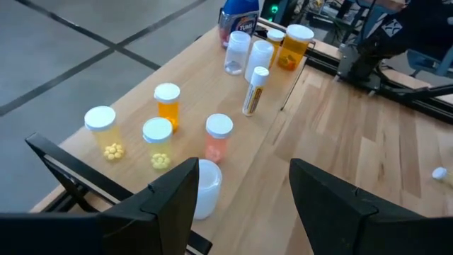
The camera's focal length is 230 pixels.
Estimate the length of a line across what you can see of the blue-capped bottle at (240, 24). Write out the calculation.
True size ≈ 6.7 cm
Edge pixels: (219, 24), (256, 24)
Size in pixels = 256 - 219 = 37 px
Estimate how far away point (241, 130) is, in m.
0.304
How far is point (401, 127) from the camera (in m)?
0.588
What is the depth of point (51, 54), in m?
1.842
